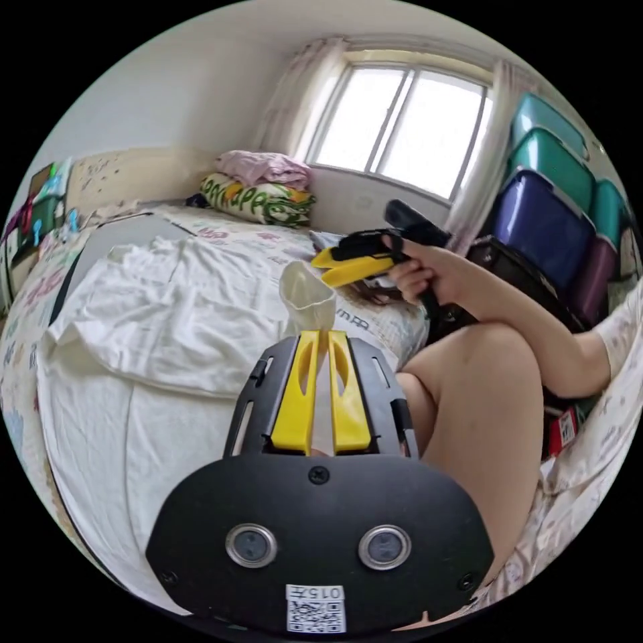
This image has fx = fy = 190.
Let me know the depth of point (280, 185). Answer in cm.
130.0 cm
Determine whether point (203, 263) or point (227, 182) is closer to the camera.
Point (203, 263)
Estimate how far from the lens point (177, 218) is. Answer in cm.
97.0 cm
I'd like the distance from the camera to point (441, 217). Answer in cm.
114.6 cm
